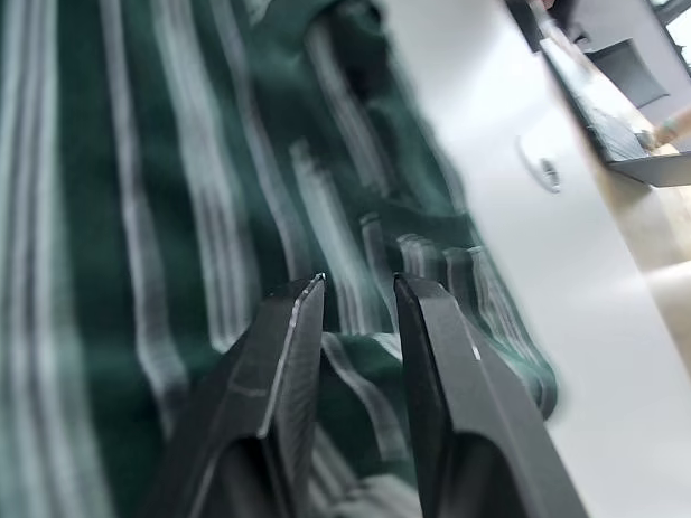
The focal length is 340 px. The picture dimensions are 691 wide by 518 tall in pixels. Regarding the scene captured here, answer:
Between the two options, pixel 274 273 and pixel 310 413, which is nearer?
pixel 310 413

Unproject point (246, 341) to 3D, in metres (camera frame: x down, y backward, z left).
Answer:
(0.016, -0.064, 0.019)

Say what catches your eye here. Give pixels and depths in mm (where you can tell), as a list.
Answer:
- white table [570, 283]
- green striped T-shirt [133, 215]
- small round disc [542, 172]: 330 mm

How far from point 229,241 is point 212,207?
12 mm

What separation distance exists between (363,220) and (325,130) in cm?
4.9

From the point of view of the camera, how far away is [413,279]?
84 mm

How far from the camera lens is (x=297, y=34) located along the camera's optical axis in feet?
0.573

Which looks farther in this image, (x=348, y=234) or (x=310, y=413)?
(x=348, y=234)

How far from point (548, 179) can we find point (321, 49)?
0.849 feet

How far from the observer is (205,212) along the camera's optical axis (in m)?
0.105

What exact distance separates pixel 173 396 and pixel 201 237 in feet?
0.146

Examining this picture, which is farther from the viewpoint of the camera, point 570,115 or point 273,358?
point 570,115

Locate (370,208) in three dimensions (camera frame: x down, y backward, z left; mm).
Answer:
(-24, -164, -12)

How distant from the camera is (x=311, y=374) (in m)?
0.075

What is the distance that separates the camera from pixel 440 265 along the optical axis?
0.178 meters

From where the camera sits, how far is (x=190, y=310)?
92 mm

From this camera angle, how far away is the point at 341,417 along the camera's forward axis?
9.5 centimetres

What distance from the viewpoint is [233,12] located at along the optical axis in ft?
0.526
